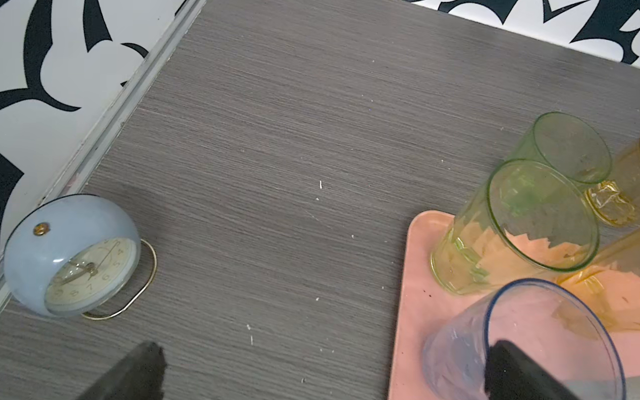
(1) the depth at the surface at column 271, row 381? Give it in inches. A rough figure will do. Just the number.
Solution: 12
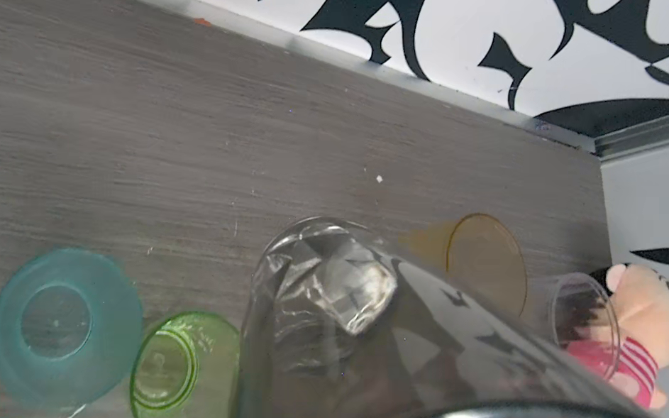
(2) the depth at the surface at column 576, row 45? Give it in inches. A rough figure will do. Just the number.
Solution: 24
